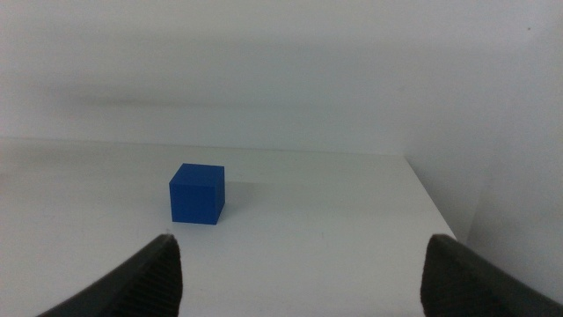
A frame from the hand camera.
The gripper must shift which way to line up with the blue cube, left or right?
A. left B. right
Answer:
A.
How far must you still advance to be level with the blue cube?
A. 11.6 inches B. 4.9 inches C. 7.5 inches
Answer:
A.
